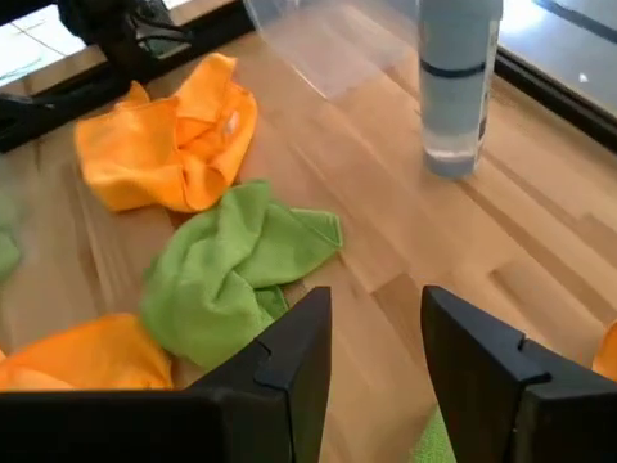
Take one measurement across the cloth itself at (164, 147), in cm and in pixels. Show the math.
Real size ≈ 21.1 cm
Edges: (84, 178), (256, 113)
Apparent size = sqrt((256 - 84)^2 + (178 - 113)^2) = 184 px
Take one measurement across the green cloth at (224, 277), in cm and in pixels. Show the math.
Real size ≈ 16.9 cm
Edges: (165, 348), (285, 207)
Apparent size = sqrt((285 - 165)^2 + (348 - 207)^2) = 185 px
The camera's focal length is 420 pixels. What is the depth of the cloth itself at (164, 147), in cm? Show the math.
Distance from the camera = focal length * real size / apparent size = 420 * 21.1 / 184 = 48.2 cm
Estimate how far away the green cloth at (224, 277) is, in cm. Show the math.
Distance from the camera = focal length * real size / apparent size = 420 * 16.9 / 185 = 38.4 cm
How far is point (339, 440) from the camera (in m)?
0.307
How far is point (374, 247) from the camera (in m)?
0.393
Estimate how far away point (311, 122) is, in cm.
50.2
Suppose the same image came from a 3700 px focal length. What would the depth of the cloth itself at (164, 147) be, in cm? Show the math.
Distance from the camera = focal length * real size / apparent size = 3700 * 21.1 / 184 = 424.3 cm
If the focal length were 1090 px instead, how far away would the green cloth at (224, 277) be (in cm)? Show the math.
Distance from the camera = focal length * real size / apparent size = 1090 * 16.9 / 185 = 99.6 cm
